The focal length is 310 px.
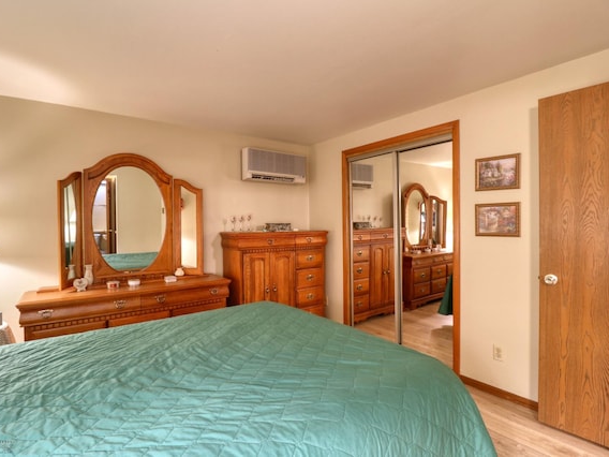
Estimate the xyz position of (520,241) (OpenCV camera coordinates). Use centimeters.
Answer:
(160, 10, 234)

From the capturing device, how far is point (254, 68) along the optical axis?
6.76 feet

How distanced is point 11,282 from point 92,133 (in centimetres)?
144

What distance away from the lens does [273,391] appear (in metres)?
1.08

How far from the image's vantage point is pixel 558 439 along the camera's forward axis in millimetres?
1966

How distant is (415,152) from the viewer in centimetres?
314

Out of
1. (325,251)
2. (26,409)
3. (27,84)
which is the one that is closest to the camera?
(26,409)

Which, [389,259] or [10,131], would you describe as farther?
[389,259]

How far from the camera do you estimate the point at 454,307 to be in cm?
273

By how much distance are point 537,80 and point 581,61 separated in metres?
0.23

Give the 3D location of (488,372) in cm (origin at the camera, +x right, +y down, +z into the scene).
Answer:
(146, 115, 251)

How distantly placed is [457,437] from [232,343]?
100 cm

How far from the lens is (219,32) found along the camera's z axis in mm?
1665

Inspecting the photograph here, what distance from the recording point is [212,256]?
3464mm

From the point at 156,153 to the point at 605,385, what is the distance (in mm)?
3893

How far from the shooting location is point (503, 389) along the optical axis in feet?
7.95

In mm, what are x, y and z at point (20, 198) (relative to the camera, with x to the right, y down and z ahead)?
(-2368, -245, 2477)

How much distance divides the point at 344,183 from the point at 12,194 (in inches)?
126

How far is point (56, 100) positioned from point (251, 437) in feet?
10.0

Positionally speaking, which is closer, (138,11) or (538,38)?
(138,11)

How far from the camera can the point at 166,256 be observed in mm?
3120

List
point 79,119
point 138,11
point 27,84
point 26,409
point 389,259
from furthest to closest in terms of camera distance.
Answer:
point 389,259 → point 79,119 → point 27,84 → point 138,11 → point 26,409
